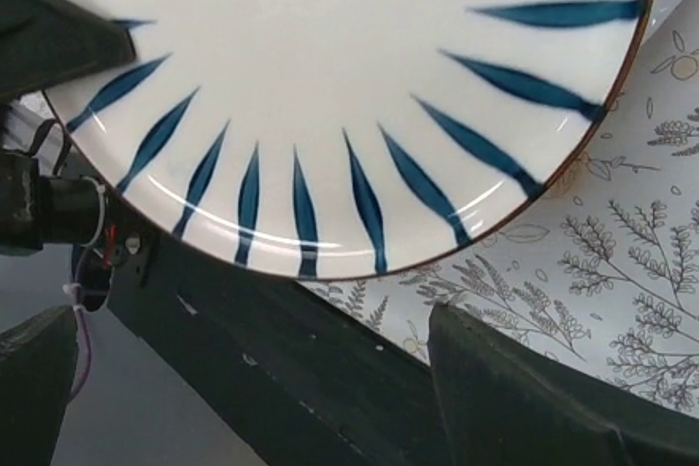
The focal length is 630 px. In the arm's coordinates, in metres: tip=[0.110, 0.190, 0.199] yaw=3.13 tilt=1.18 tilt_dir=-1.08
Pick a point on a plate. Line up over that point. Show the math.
Plate: pixel (386, 37)
Where the gripper would land: (580, 303)
Offset right in the picture ≈ -0.001 m
Offset up in the picture ≈ 0.084 m
Picture right, in the arm's axes = (cos(yaw), sin(yaw)) = (cos(3.13), sin(3.13)) = (-1.000, 0.012)
Picture up, in the arm's axes = (-sin(yaw), cos(yaw)) = (-0.012, -1.000)
Move = offset right * picture right + offset up * picture up = -0.001 * (-1.000, 0.012) + 0.084 * (-0.012, -1.000) = (0.000, -0.084) m
New position = tip + move = (0.110, 0.190) + (0.000, -0.084) = (0.110, 0.106) m
Distance to move = sqrt(0.000^2 + (-0.084)^2) = 0.084 m
Lined up already (within 0.02 m)? 0.084 >= 0.02, so no
